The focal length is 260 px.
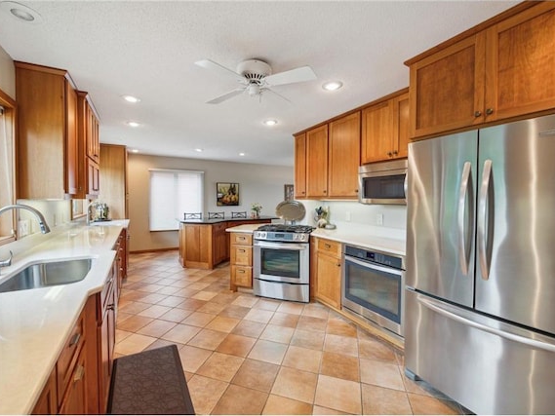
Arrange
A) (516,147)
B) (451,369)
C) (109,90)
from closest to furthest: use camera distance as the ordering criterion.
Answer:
(516,147) → (451,369) → (109,90)

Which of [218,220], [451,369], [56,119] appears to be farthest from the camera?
[218,220]

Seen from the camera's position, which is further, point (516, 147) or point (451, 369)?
point (451, 369)

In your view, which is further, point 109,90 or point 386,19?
point 109,90

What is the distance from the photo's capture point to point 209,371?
195 centimetres

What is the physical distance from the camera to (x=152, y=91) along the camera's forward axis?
2.41m

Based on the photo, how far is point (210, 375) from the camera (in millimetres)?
1910

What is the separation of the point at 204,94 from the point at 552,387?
10.1 ft

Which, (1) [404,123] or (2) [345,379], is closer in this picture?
(2) [345,379]

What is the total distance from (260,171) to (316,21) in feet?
21.3

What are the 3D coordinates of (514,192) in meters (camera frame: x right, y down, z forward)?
(1.22, -0.08, 1.40)

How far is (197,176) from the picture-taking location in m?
6.66

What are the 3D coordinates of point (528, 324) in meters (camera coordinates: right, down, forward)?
(1.26, 0.59, 1.37)

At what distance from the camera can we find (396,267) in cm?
226

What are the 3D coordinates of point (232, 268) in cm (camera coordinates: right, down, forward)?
(-65, 87, 373)

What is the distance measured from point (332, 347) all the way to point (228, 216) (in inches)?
200

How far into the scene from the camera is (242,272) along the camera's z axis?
3673 mm

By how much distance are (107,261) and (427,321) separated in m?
2.19

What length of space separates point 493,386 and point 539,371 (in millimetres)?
251

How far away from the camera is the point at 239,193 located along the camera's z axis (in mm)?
7421

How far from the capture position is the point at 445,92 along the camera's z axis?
1.76m

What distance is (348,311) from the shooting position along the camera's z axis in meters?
2.80

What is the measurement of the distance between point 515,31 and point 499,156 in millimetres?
677
